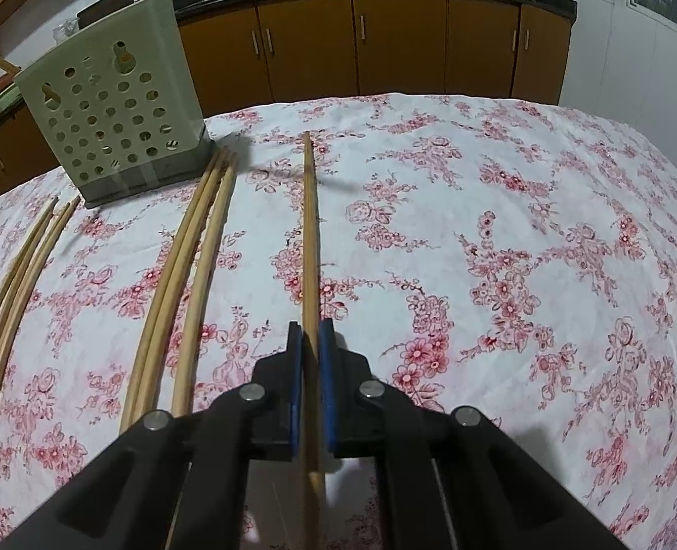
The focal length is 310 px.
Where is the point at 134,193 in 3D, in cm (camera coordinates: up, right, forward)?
(6.6, -16.9, 21.2)

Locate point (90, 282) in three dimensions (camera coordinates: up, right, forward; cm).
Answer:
(-0.8, -16.4, 15.9)

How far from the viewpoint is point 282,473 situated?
3.94 inches

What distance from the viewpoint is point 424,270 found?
0.507ft

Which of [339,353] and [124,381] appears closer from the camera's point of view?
[339,353]

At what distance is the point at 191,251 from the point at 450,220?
0.506ft

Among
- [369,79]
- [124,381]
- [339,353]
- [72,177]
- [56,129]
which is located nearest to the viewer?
[339,353]

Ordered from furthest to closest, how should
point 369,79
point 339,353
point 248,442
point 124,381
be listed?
point 369,79 → point 124,381 → point 339,353 → point 248,442

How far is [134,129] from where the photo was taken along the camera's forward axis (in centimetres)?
17.1

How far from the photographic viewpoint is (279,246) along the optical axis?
0.555ft

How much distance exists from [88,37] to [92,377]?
0.207m

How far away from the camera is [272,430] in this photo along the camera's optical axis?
0.220 feet

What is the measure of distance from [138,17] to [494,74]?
158.0cm

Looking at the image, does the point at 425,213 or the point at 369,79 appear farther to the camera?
the point at 369,79

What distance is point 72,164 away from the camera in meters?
0.173

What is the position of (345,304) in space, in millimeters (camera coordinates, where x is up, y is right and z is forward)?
(-14, 3, 145)

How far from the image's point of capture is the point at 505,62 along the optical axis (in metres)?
1.077

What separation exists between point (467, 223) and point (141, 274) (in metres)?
0.199

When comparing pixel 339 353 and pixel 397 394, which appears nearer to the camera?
pixel 397 394

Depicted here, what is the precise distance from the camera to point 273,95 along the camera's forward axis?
3.881 feet

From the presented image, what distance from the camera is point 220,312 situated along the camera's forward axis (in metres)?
0.144

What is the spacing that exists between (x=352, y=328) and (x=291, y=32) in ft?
4.250

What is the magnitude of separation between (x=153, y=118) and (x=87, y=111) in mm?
55
